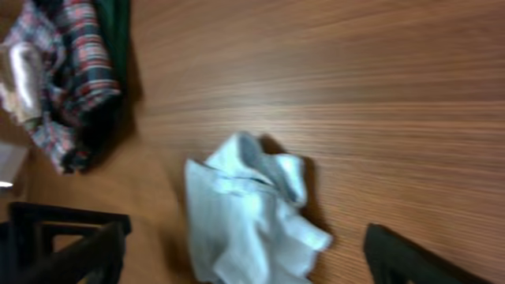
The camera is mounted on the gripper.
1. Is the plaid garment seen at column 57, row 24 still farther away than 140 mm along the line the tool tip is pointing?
Yes
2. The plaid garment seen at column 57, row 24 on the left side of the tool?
Yes
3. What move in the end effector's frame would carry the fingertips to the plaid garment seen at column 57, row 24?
278 mm to the left, then 73 mm up, then 325 mm forward
